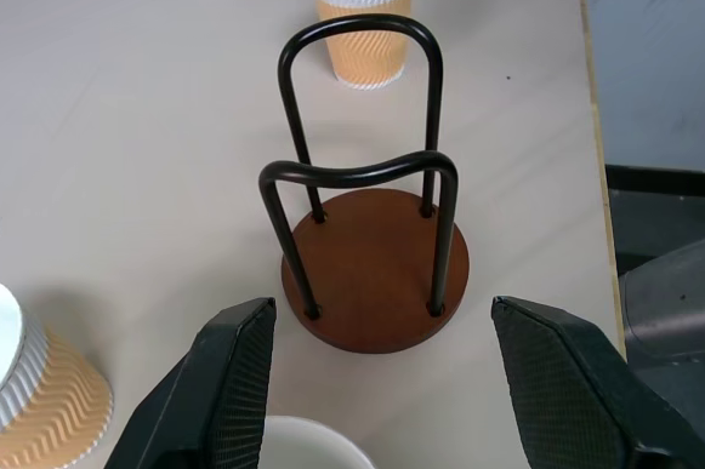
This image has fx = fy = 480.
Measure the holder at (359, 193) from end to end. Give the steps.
True size ≈ 15.3 cm
Endpoints: (336, 18), (381, 351)
Size in the image = √((381 - 336)² + (351 - 18)²) = 336 px
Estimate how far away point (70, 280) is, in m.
0.297
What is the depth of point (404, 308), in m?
0.252
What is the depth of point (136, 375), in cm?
26.1
